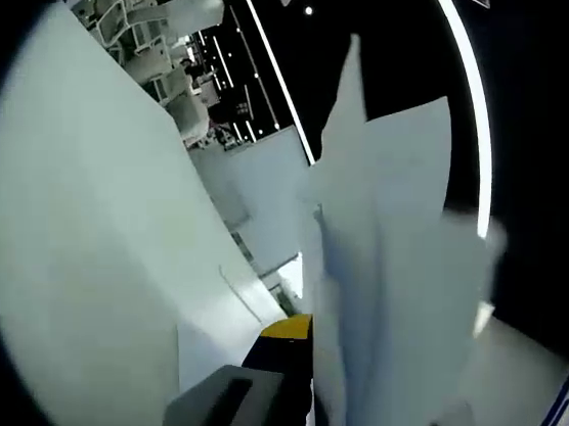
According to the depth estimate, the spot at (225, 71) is 491 cm from the camera.
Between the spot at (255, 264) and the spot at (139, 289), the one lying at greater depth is the spot at (255, 264).
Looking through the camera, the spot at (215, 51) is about 467 cm away.
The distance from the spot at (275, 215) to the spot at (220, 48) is 604 cm.
